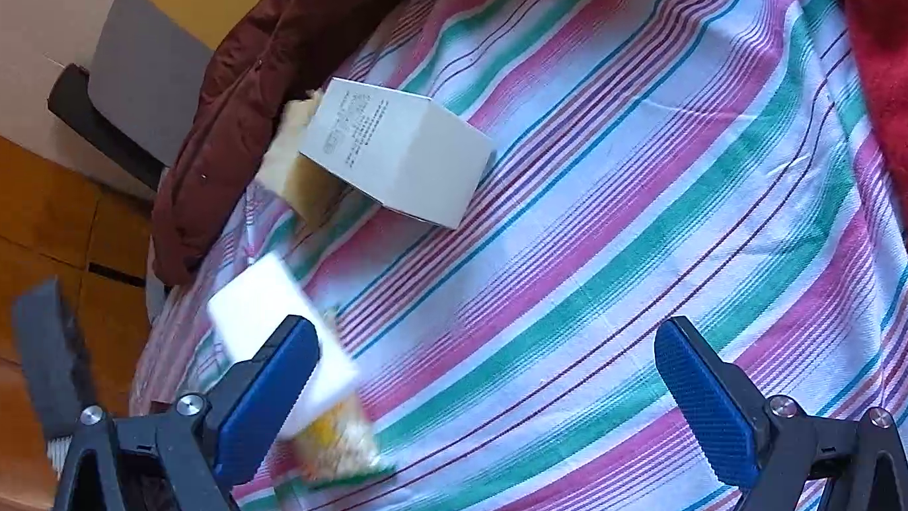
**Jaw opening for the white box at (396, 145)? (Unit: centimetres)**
4.9 centimetres

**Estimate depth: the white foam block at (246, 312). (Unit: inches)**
6.7 inches

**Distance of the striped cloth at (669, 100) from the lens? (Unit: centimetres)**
16.7 centimetres

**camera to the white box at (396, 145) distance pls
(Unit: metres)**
0.173 metres

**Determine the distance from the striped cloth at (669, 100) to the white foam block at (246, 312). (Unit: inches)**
8.8 inches

